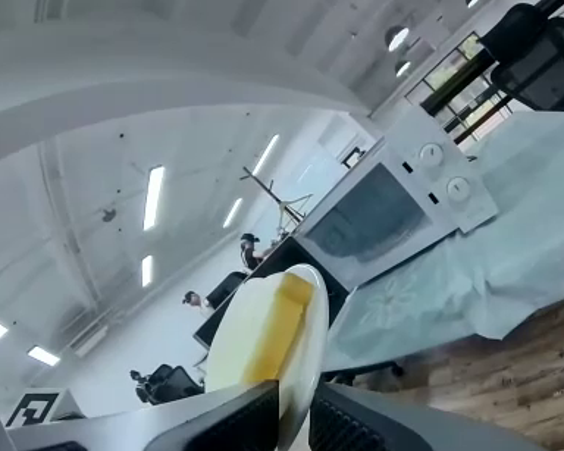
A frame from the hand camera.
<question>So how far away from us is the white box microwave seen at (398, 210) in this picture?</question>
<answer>44.2 centimetres.</answer>
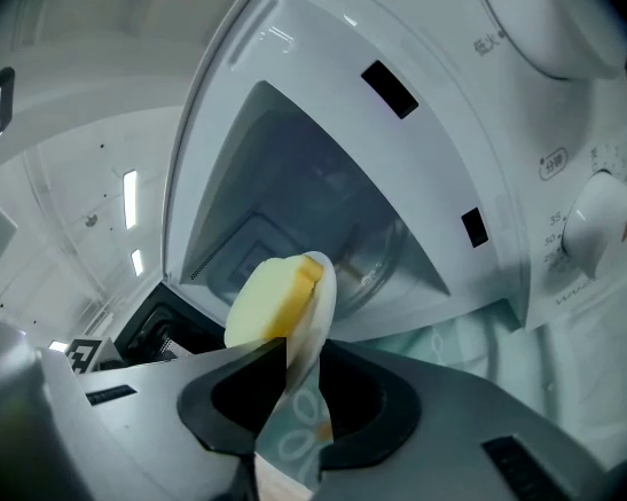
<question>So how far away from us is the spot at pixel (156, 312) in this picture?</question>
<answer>19.9 centimetres.</answer>
